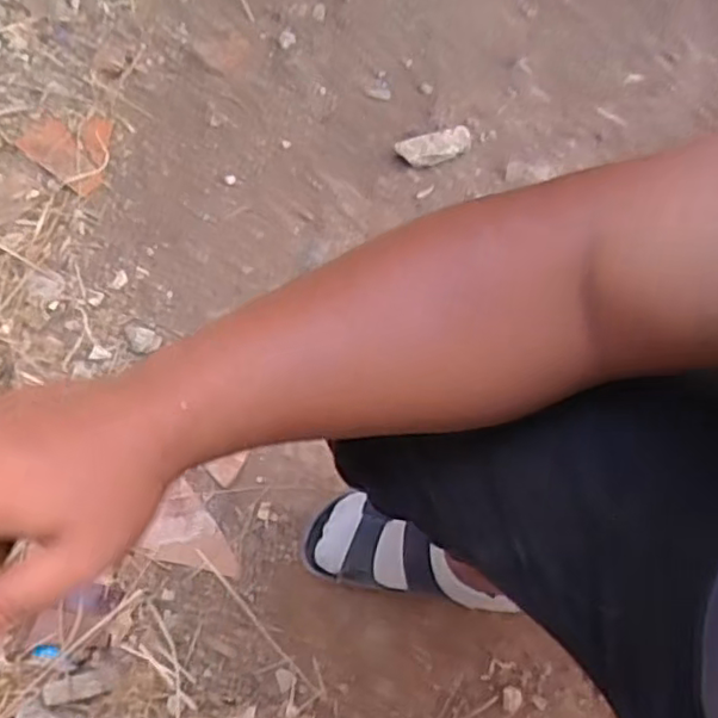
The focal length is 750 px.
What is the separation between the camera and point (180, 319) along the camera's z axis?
0.961m

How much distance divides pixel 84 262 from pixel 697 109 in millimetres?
861

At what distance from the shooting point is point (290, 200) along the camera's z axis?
101.9 cm

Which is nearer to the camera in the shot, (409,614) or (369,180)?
(409,614)

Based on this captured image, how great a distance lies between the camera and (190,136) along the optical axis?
3.566 ft

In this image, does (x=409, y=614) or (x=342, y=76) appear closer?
(x=409, y=614)

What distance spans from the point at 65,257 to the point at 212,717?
61.7cm

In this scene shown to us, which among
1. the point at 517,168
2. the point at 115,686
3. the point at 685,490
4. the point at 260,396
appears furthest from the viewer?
the point at 517,168

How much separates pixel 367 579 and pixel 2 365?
20.47 inches

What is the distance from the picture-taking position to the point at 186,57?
1152 mm

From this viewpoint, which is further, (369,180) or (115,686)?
(369,180)

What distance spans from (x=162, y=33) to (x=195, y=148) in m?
0.255

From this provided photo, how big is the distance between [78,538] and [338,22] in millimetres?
1048

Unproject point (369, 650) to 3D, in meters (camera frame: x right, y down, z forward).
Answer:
(0.010, 0.304, 0.785)

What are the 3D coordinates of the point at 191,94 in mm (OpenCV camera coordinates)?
(-252, -398, 1116)

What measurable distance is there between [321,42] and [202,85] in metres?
0.198

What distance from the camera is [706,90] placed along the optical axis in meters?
1.026

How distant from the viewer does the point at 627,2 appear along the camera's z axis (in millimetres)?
1117

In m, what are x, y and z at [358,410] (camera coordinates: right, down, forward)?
(0.000, 0.024, 0.353)

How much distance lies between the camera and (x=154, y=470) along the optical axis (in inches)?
13.17

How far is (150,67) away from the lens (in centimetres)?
115.9

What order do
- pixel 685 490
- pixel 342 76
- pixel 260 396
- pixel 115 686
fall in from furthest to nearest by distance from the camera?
1. pixel 342 76
2. pixel 115 686
3. pixel 685 490
4. pixel 260 396

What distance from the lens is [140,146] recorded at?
42.67 inches
